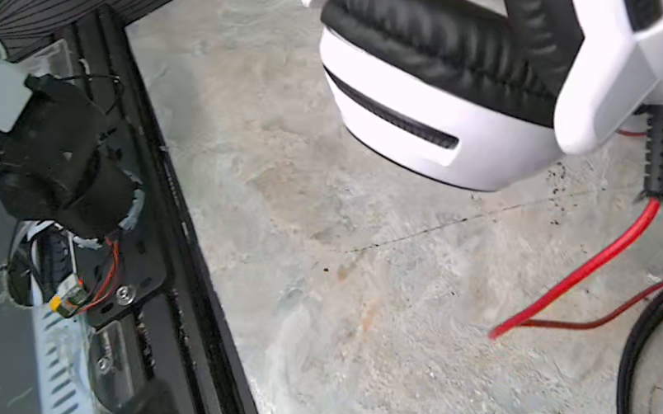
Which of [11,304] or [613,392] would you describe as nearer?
[613,392]

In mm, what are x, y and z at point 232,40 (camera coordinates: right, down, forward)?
(-110, -181, 646)

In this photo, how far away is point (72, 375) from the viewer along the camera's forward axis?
1.693 feet

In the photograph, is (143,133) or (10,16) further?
(10,16)

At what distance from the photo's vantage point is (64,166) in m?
0.46

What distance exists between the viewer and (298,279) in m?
0.49

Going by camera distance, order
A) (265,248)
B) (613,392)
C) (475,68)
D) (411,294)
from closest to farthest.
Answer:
(475,68) < (613,392) < (411,294) < (265,248)

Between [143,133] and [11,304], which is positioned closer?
[11,304]

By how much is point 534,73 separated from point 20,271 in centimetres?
55.7

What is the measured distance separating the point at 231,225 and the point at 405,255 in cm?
16.5

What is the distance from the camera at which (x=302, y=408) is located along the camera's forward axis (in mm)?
442

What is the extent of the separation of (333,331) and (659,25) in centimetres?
37.0

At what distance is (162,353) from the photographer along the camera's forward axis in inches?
19.72

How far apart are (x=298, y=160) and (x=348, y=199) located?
0.225 feet

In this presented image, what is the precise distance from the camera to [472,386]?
40.5cm

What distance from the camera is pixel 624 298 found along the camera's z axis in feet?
1.28

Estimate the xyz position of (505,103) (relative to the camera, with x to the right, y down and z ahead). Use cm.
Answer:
(5.1, -2.8, 15.4)

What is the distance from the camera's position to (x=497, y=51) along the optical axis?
0.495 ft

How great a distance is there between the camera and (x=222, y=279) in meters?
0.51

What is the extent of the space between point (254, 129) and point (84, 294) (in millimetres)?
193

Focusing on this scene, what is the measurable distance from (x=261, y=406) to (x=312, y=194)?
0.531 ft

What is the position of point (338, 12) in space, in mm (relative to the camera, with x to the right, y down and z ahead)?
(3, -60, 178)

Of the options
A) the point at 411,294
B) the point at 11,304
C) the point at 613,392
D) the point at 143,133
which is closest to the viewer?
the point at 613,392
